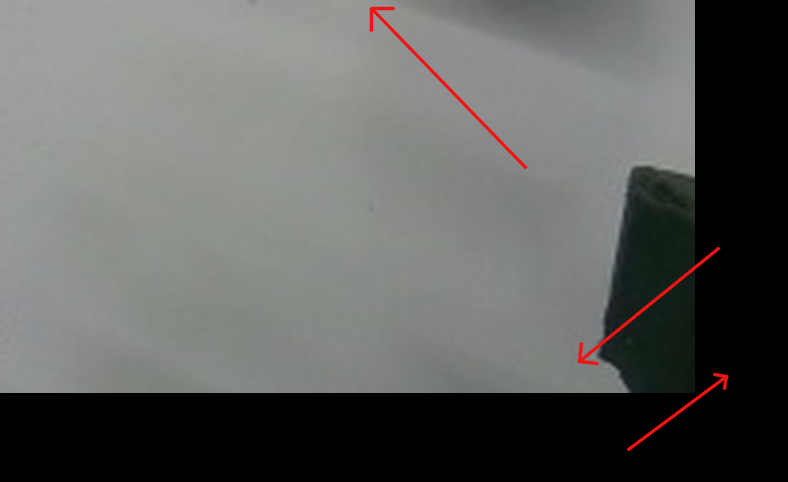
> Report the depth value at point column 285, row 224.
Close to 136 millimetres.
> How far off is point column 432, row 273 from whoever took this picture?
It's about 136 millimetres away.
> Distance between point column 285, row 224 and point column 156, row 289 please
I'd say 24 millimetres.
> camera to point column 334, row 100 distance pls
Close to 149 millimetres.
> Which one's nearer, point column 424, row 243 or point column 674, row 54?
That's point column 424, row 243.
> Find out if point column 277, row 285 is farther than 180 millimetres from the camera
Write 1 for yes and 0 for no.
0
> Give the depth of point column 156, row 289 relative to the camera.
128 millimetres, roughly.
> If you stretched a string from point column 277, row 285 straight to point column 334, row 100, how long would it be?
38 millimetres or so.
